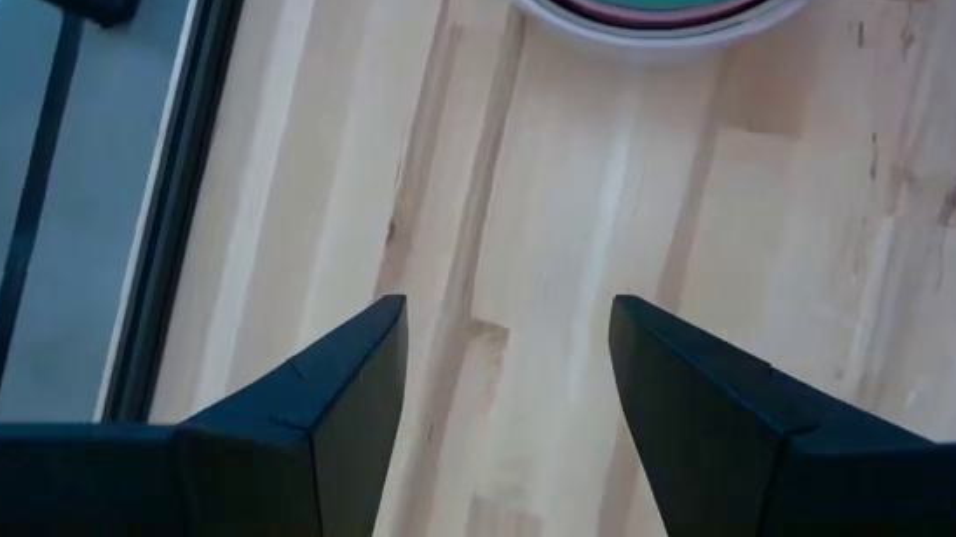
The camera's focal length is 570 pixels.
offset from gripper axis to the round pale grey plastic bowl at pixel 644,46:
right: 0.069 meters; up: 0.047 meters
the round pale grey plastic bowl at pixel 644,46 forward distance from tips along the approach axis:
0.152 meters
